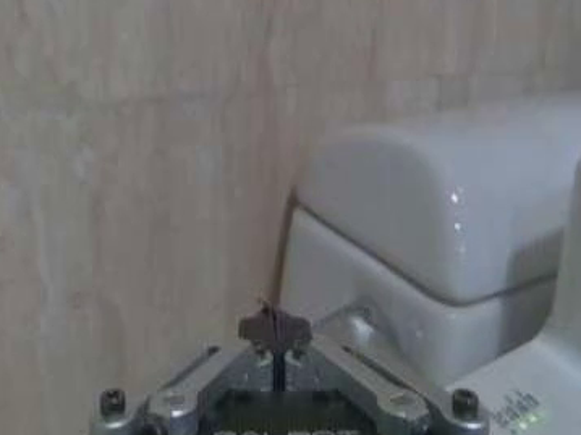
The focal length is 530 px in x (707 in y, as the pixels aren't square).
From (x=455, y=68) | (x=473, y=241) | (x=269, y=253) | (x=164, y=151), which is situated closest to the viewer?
(x=473, y=241)

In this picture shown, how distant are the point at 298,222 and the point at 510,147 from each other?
15.1 cm

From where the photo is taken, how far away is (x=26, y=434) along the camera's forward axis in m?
0.336

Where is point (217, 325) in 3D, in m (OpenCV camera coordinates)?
(-0.058, 0.063, 0.415)

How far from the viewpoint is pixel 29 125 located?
0.302 metres

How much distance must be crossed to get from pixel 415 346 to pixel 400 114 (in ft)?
0.748

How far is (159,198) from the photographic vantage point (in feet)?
1.192

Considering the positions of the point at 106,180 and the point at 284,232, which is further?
the point at 284,232

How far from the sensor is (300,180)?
1.342ft

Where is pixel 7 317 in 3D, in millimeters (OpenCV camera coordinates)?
(-176, 47, 316)

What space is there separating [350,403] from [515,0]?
0.536 metres

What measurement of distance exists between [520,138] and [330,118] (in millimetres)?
153

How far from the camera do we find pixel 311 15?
1.358 feet

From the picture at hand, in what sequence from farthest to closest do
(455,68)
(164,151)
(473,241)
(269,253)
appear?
(455,68), (269,253), (164,151), (473,241)

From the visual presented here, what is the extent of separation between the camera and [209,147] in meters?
0.381

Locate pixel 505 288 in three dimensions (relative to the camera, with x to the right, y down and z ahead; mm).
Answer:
(124, 30, 316)

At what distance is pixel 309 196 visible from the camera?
1.298 ft

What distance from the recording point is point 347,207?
360 mm

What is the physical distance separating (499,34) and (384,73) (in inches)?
6.93

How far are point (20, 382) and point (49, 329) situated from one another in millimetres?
30

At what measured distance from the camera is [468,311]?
30.6 centimetres

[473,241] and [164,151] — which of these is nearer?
[473,241]

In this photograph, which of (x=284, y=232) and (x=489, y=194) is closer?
(x=489, y=194)
